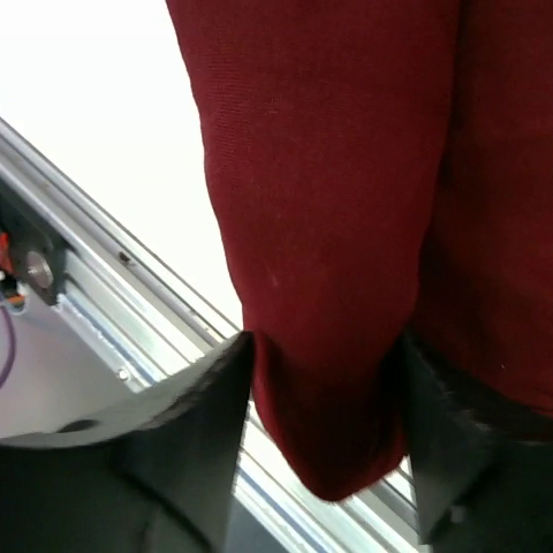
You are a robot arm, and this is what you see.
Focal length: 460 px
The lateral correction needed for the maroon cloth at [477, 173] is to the right.
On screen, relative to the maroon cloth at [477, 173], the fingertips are lower.
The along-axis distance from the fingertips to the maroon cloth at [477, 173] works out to 29 mm.
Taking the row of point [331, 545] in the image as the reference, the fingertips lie above it.
